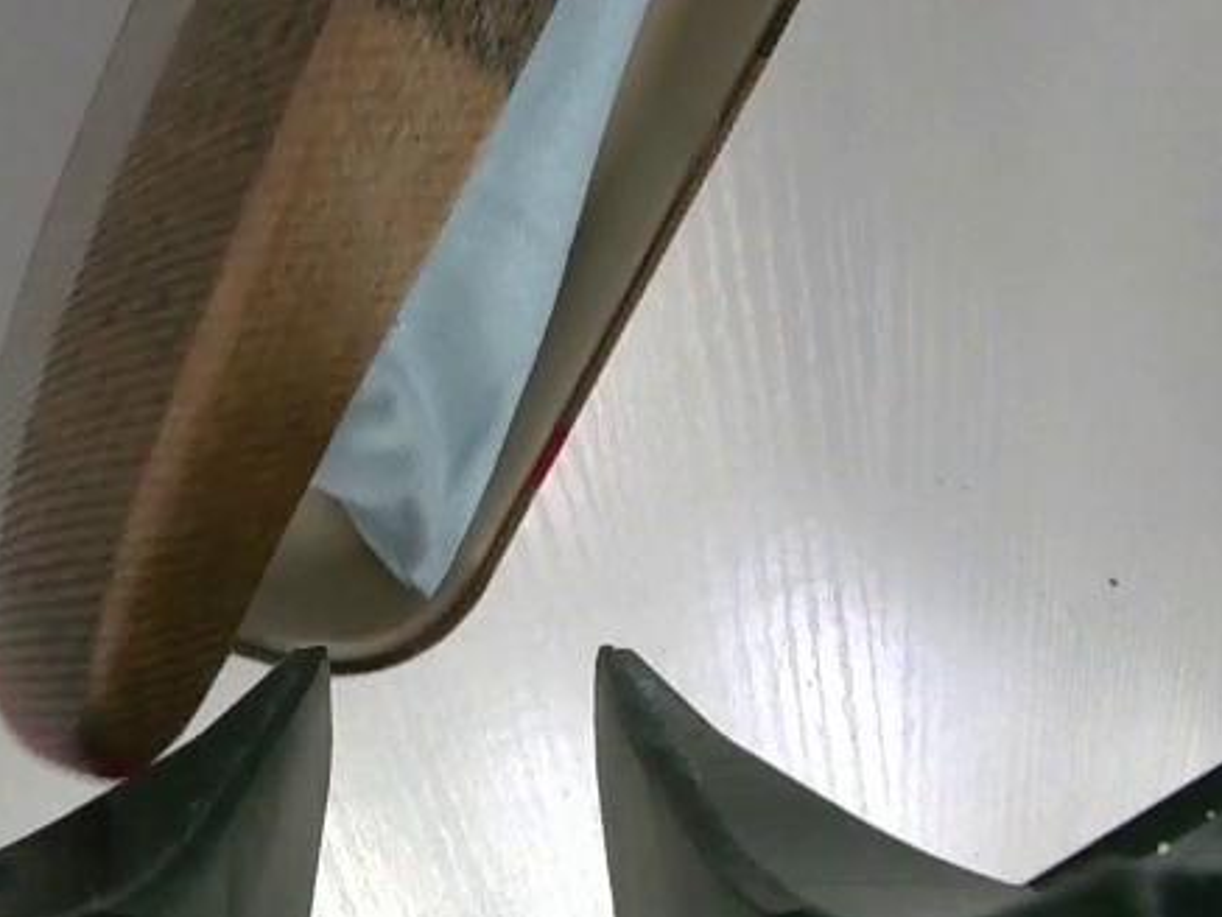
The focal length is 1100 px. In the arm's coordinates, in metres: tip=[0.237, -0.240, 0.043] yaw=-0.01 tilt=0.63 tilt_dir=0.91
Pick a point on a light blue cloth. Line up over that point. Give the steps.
Light blue cloth: pixel (418, 443)
Where the gripper would land: (392, 594)
Gap right in the picture ≈ 0.003 m
Gap up in the picture ≈ 0.026 m
Picture right, in the arm's axes = (cos(yaw), sin(yaw)) = (cos(-0.01), sin(-0.01)) = (1.000, -0.010)
Picture up, in the arm's axes = (-sin(yaw), cos(yaw)) = (0.010, 1.000)
Move = gap right × picture right + gap up × picture up = 0.003 × (1.000, -0.010) + 0.026 × (0.010, 1.000) = (0.003, 0.026) m
New position = tip + move = (0.237, -0.240) + (0.003, 0.026) = (0.240, -0.214) m
Length of the move = √(0.003² + 0.026²) = 0.026 m
Lined up to begin with (within 0.02 m)? 0.026 ≥ 0.02, so no
